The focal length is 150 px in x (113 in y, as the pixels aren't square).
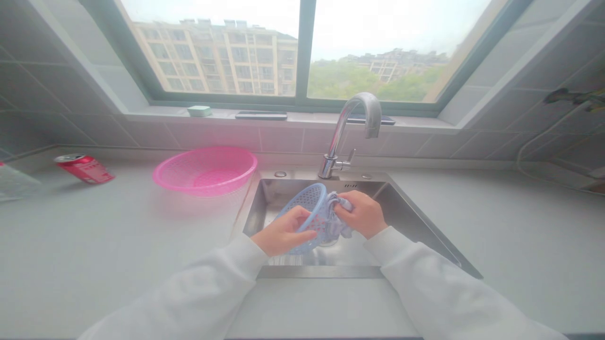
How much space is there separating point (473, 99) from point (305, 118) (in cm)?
53.5

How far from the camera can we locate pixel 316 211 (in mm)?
289

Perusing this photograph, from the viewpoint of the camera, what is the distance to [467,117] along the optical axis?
0.494 metres

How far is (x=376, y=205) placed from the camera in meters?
0.302

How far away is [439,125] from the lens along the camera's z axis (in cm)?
51.5

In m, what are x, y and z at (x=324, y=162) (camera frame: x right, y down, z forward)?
(0.096, -0.034, 0.488)

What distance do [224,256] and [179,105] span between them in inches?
26.68

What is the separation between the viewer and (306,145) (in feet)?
1.813

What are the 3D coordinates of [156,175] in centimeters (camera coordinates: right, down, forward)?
(-36.2, 1.9, 38.9)

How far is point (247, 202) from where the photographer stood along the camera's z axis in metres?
0.420

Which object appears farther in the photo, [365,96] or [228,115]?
[228,115]

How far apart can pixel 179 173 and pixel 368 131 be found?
0.558m

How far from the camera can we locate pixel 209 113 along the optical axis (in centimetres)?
48.8

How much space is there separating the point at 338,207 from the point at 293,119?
39.9 cm

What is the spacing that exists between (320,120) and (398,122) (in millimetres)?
284

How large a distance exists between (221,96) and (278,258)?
2.459ft

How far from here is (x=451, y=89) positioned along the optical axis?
528mm

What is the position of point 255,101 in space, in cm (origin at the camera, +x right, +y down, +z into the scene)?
(-15.1, -35.0, 56.9)

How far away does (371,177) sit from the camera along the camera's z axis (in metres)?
0.547

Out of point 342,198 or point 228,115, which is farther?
point 228,115
